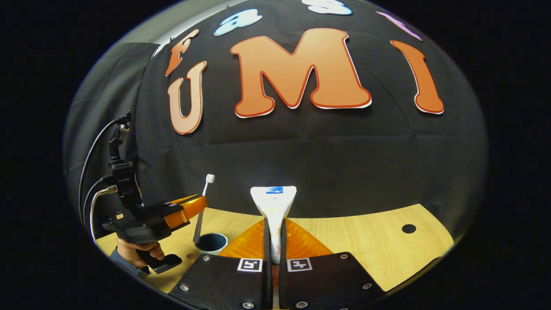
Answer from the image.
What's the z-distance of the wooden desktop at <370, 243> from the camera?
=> 226 mm
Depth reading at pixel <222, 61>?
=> 358 mm
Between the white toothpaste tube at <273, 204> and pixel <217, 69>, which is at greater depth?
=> Pixel <217, 69>
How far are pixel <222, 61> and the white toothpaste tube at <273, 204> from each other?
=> 494 mm
